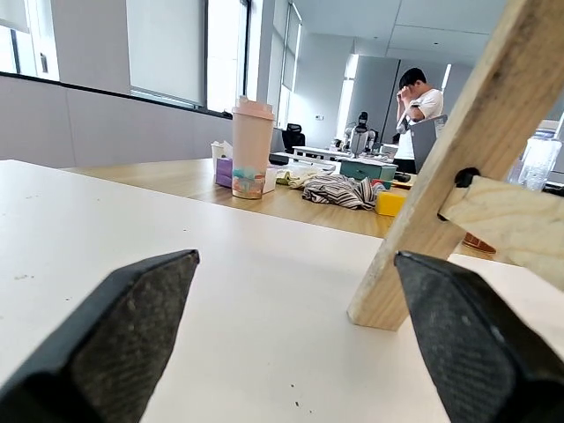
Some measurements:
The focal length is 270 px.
Comparing the point at x=545, y=50 and the point at x=301, y=323, the smaller distance from the camera belongs to the point at x=545, y=50.
The crossbar at x=515, y=225 appears at a camera distance of 9.9 cm.
The distance separating the crossbar at x=515, y=225 and the point at x=493, y=52 is roughly 8.0 cm.
The distance between the camera and the point at x=493, y=52 comes out to 11.7 cm.
Comparing the point at x=431, y=313 with the point at x=345, y=185, the nearer to the camera is the point at x=431, y=313.
